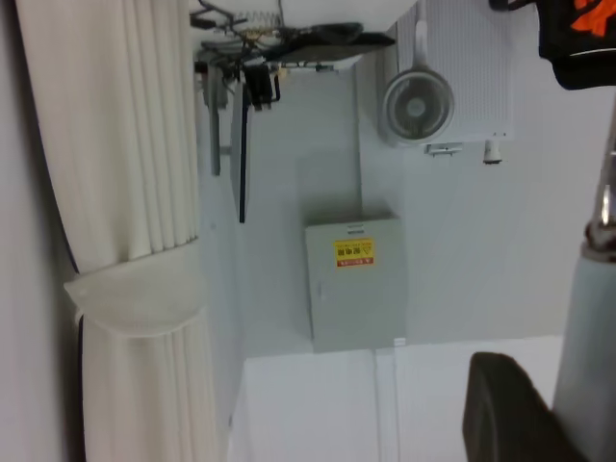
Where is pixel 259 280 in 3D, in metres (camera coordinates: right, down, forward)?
(-0.255, 0.263, 3.437)

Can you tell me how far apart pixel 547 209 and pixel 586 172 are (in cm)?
29.0

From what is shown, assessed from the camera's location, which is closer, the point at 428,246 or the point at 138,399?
the point at 138,399

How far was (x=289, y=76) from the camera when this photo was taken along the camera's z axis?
120.72 inches

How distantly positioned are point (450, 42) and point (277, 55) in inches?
63.35

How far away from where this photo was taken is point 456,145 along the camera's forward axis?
10.608ft

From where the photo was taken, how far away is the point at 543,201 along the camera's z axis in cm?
334.0

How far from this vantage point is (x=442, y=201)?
3343 mm

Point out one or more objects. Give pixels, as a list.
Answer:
- spoon handle (589, 366)

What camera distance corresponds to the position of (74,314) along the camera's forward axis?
79.2cm

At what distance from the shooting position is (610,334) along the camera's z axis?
9.5cm

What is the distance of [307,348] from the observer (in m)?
3.511

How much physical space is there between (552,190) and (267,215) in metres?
1.622

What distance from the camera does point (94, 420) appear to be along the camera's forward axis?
0.760m

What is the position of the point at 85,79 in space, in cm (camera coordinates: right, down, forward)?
(-26.0, -18.7, 70.6)

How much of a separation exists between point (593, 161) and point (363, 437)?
82.57 inches

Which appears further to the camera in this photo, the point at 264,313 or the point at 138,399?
the point at 264,313

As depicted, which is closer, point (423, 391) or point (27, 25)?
point (27, 25)
